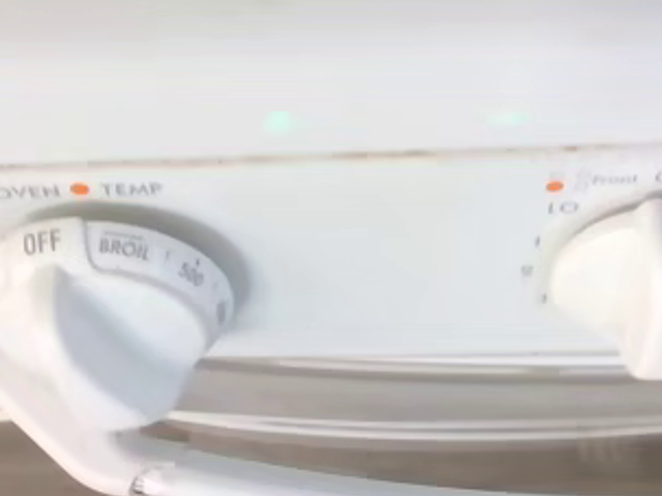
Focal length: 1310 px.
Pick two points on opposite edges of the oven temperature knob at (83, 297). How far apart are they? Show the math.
Real span ≈ 6.3 cm
Edges: (0, 243), (194, 370)
Span in pixels = sqrt((194 - 0)^2 + (370 - 243)^2) = 232 px
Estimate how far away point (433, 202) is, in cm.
31.6
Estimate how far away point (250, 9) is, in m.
0.273
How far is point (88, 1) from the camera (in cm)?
27.5
